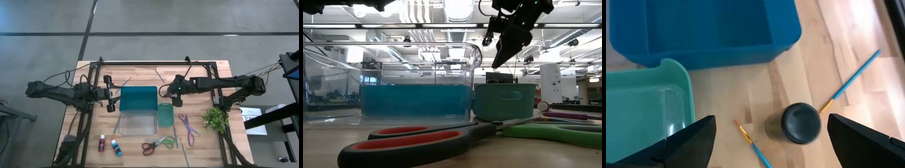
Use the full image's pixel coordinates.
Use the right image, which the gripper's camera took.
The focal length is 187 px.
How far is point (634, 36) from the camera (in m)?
0.210
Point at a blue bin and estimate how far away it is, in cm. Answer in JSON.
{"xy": [709, 26], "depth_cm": 25.6}
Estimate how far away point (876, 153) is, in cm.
7.1
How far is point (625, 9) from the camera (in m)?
0.195
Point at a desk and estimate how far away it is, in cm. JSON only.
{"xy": [845, 43], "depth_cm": 29.6}
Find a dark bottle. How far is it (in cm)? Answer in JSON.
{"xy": [797, 123], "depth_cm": 14.6}
